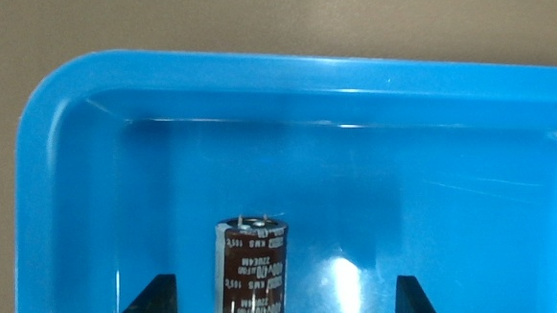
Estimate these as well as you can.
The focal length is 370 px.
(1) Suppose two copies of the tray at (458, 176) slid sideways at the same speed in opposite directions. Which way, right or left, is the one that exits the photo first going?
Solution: right
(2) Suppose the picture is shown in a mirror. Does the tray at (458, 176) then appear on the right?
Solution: no
